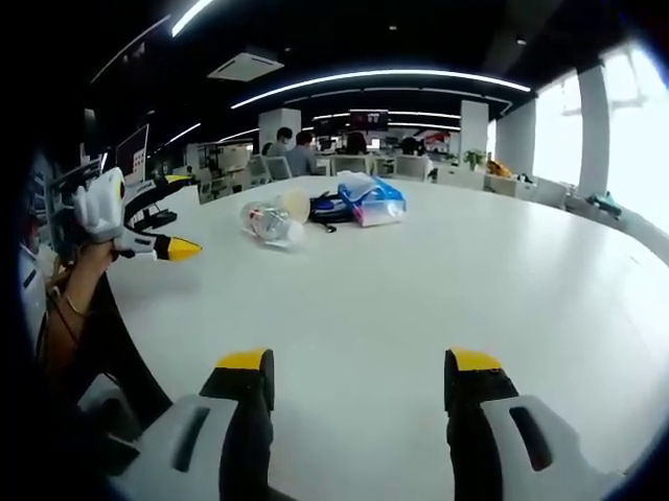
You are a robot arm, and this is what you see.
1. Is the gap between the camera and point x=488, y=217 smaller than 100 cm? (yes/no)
Yes.
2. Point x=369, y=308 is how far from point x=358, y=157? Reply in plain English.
My estimate is 242.0 cm.
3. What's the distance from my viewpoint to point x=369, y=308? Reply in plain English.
It's roughly 22.0 cm from the lens.
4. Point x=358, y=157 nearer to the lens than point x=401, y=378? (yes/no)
No.
